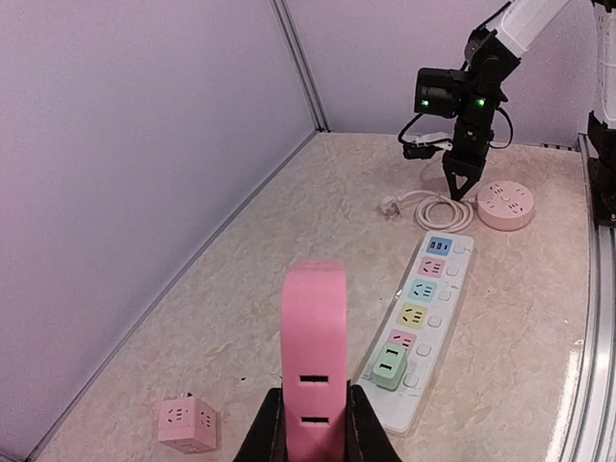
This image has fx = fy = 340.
The camera is separated from pixel (140, 325) by 0.598 m.
Pixel (18, 181) lies at roughly 0.405 m from the camera.
Pixel (120, 332) and pixel (220, 140) are 0.474 m apart.
The z-distance from the camera to pixel (252, 346) is 0.489 m.
Of pixel (120, 332) and pixel (178, 232), nearest the camera position is pixel (120, 332).
Pixel (220, 140) is at a depth of 0.742 m.
